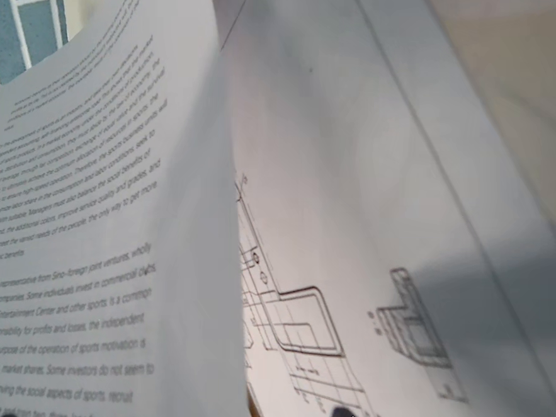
> Need depth of the spot at <523, 201> from the camera. In inches, please. Format: JSON
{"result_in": 3.1}
> What's the depth of the spot at <466, 224> in this frame, in inches? Format: JSON
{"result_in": 3.4}
> From the camera's point of view, is the spot at <9, 397> or the spot at <101, 45> farther away? Format: JSON
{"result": "spot at <101, 45>"}
> camera to the spot at <5, 28> distance pls
In inches, please. Format: JSON
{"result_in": 15.3}
> Does the spot at <298, 214> sit beyond the 3.8 inches mark from the camera? Format: JSON
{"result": true}
> Checking: how far is the spot at <35, 131> from my camera right now, in inches? Format: JSON
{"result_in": 7.4}
> how far between the spot at <523, 201> and the spot at <5, 28>
In inches, please. Format: JSON
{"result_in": 19.1}
